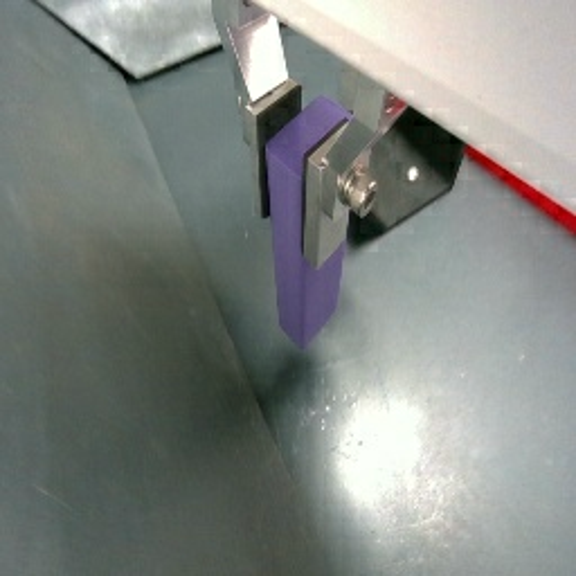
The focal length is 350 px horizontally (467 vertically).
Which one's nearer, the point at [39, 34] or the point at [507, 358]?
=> the point at [507, 358]
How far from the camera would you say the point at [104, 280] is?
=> 205 millimetres
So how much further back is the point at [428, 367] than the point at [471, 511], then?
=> 41 millimetres
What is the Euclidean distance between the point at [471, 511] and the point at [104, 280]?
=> 237 millimetres
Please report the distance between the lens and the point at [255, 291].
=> 280 millimetres
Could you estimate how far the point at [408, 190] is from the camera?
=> 311 millimetres
